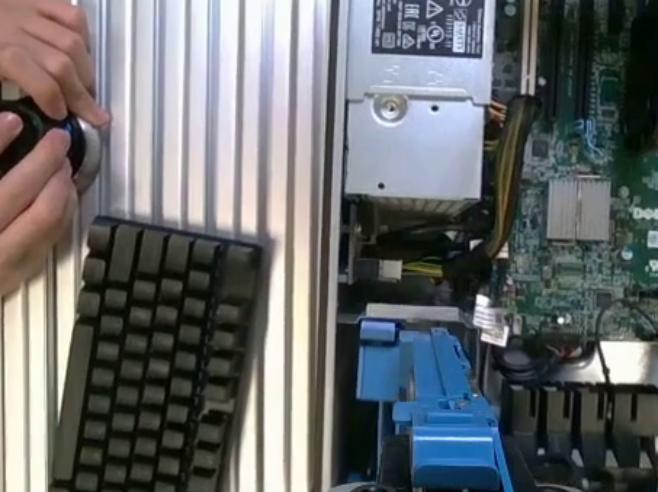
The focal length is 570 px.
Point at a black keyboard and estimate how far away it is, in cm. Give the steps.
Location: (160, 343)
Edges: (62, 415), (225, 442)
Size in pixels = √((225 − 62)² + (442 − 415)²) = 165 px
Real size ≈ 11.8 cm
Distance from the camera = focal length × real size / size in pixels = 570 × 11.8 / 165 = 40.8 cm
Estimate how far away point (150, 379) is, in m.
0.407
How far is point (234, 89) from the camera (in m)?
0.429
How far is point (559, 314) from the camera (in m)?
0.416
